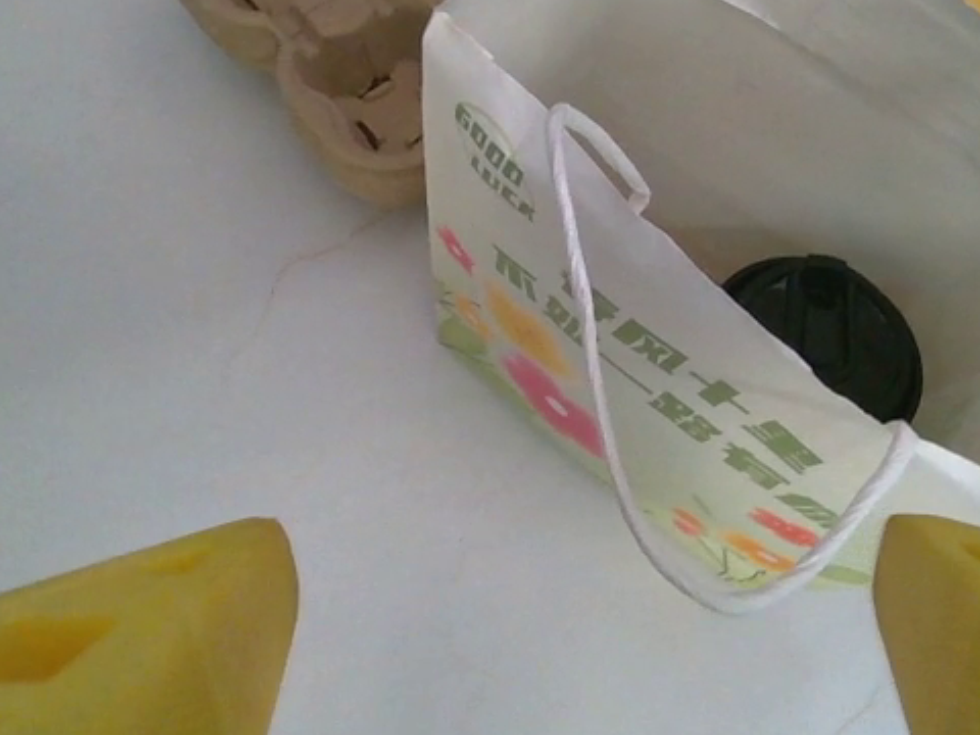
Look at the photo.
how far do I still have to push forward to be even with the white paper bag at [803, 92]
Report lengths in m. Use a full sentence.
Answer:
Looking down the gripper's axis, the fingertips are behind the white paper bag at [803, 92] by 0.224 m.
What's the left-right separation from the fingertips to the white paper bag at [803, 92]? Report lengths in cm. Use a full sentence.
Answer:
The left/right displacement of the white paper bag at [803, 92] relative to the tool tip is 8.2 cm right.
